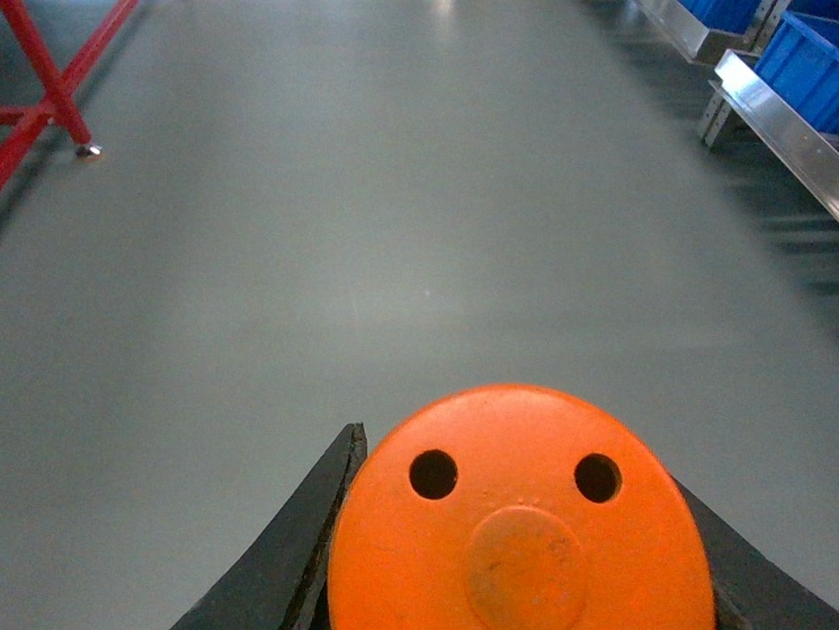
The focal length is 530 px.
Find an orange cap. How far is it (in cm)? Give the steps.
Position in the image: (511, 508)
Edges: (344, 507), (686, 507)
Size in pixels = 686 - 344 = 342 px
Actual size ~ 4.4 cm
Depth = focal length * actual size / size in pixels = 530 * 4.4 / 342 = 6.8 cm
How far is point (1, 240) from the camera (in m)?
1.436
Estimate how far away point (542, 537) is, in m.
0.062
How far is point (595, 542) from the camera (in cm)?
6.3
